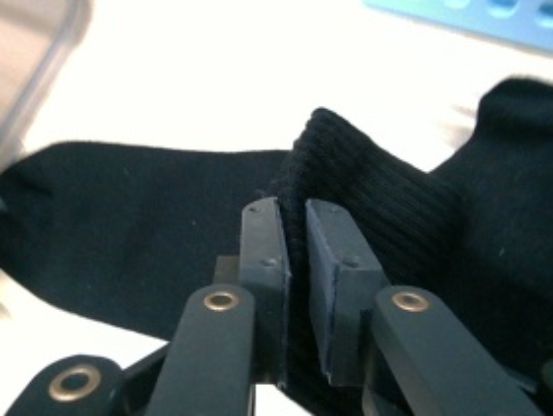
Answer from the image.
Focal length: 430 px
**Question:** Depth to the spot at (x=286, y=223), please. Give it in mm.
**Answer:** 104 millimeters

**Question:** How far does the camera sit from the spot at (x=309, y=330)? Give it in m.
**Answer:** 0.095 meters

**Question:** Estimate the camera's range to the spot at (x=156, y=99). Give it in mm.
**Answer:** 205 millimeters

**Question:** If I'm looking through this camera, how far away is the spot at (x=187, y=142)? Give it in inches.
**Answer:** 7.6 inches

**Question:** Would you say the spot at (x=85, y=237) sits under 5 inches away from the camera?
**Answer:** No

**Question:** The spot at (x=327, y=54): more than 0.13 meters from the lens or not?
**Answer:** Yes

